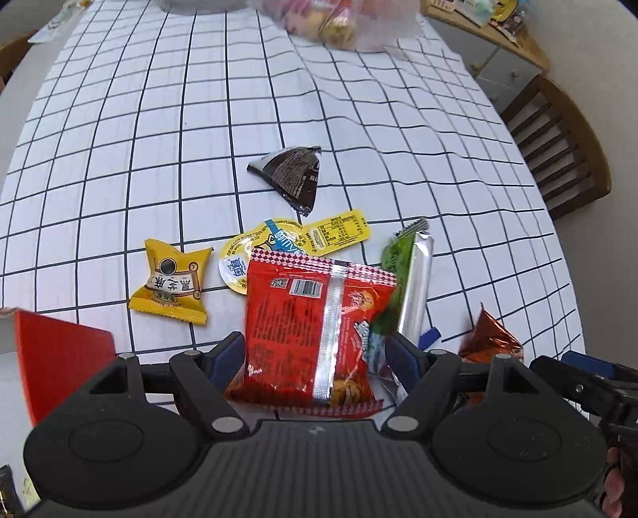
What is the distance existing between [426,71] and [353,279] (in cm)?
37.7

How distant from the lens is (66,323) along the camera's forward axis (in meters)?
0.115

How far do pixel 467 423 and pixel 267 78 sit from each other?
342 mm

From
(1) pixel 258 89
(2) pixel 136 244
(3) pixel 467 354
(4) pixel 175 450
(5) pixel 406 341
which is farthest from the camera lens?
(1) pixel 258 89

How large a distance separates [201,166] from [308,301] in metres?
0.151

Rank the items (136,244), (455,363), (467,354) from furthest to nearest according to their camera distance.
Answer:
1. (467,354)
2. (136,244)
3. (455,363)

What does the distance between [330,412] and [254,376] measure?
4.8cm

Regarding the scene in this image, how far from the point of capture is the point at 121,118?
22.5 centimetres

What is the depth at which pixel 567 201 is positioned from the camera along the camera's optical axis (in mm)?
663

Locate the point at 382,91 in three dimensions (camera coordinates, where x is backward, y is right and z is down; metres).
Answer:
(-0.316, 0.082, -0.213)

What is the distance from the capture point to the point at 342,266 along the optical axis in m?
0.201

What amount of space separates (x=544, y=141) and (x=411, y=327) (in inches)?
39.62

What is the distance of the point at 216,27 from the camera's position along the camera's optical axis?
0.295 meters

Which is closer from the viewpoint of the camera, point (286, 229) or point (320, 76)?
point (286, 229)

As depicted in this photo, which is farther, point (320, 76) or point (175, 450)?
point (320, 76)

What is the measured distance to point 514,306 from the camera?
27.0 centimetres

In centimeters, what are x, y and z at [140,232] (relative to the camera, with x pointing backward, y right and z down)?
(-20.3, -13.6, -2.6)

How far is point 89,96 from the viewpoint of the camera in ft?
0.732

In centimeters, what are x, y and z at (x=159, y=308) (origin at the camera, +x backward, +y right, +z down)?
(-18.1, -10.5, 2.9)

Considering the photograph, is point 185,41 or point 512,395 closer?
point 512,395

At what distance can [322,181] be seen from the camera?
0.833 feet

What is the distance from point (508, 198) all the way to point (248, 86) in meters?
0.339

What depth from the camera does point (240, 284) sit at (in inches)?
7.96
